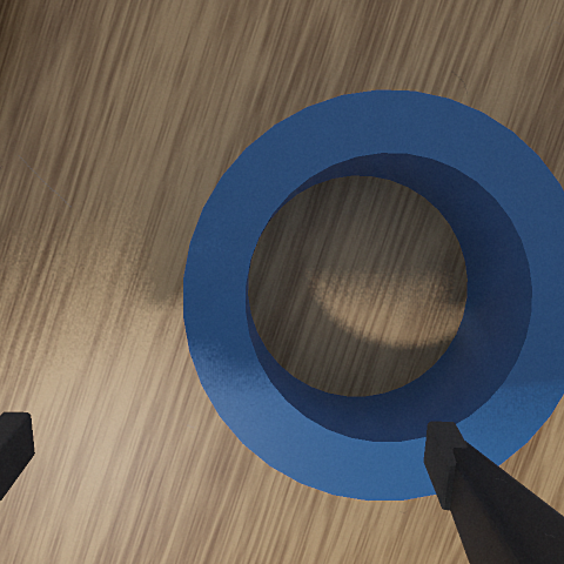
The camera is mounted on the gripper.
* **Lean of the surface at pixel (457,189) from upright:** 0 deg
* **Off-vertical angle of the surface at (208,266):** 90 deg
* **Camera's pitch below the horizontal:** 86 deg
